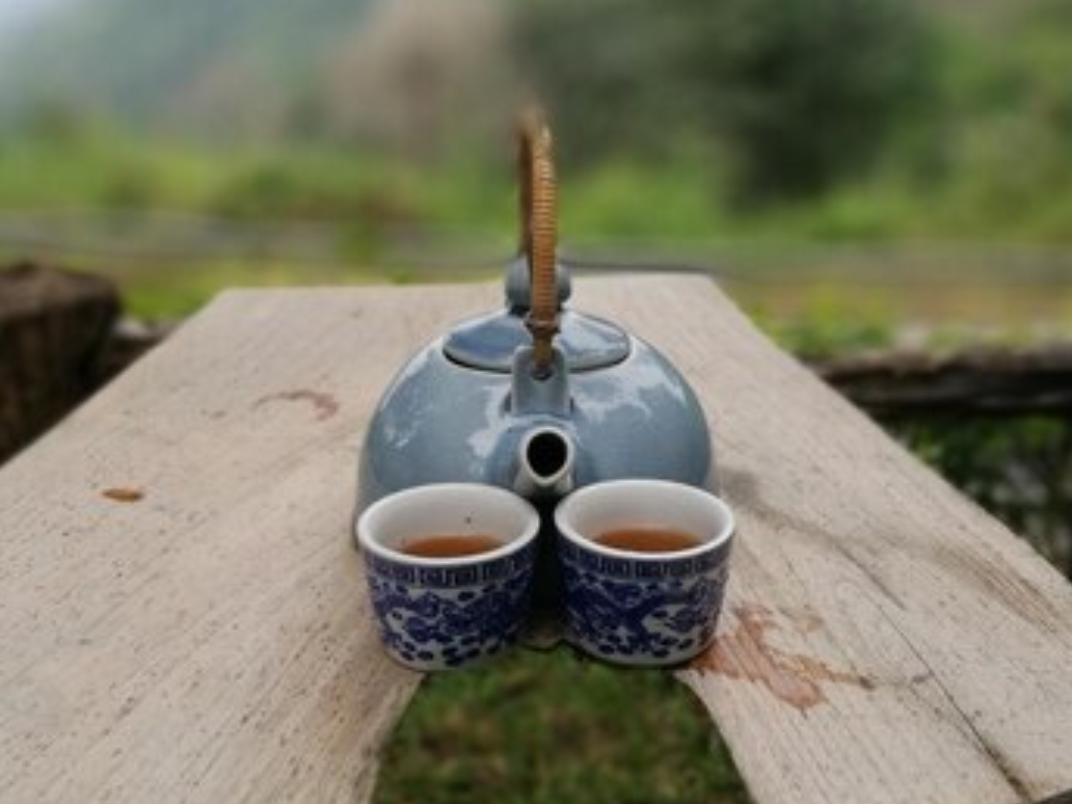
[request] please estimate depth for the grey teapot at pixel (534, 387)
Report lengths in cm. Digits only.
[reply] 79.1
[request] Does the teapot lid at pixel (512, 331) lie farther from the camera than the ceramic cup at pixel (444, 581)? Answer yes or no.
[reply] yes
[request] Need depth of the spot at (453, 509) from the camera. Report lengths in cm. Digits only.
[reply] 76.0
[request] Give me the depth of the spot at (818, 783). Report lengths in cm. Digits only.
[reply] 66.0
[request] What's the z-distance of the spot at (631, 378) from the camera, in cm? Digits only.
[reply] 81.4
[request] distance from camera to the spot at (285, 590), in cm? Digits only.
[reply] 79.6
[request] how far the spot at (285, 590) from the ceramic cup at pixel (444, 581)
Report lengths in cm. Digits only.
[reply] 11.4
